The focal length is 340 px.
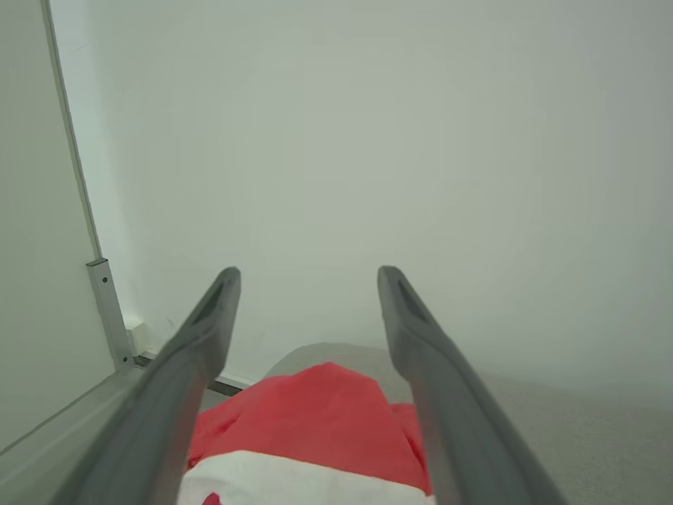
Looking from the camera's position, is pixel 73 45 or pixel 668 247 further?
pixel 73 45

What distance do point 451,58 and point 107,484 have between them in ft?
1.935

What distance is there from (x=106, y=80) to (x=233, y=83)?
0.314m

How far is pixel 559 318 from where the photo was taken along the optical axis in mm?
550

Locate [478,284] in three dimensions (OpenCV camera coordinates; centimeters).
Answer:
(23.0, 5.3, 57.2)

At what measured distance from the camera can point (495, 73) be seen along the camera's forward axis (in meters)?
0.495

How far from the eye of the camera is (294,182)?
0.619m

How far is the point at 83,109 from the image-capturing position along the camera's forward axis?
684 mm

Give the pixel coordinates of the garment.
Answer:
(304, 428)

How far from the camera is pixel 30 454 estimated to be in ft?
2.139

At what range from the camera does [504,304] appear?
0.570m

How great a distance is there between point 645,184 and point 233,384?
33.37 inches

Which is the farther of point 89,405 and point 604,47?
point 89,405

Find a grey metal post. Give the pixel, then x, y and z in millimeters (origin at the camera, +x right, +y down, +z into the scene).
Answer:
(110, 315), at (-579, 160, 803)

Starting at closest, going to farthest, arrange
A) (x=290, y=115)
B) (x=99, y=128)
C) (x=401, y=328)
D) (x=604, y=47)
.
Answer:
(x=401, y=328), (x=604, y=47), (x=290, y=115), (x=99, y=128)

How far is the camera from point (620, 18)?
0.440 meters

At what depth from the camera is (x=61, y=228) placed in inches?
26.55

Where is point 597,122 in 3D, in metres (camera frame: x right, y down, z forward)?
(0.346, -0.173, 0.475)

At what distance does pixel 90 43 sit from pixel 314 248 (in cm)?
64.3
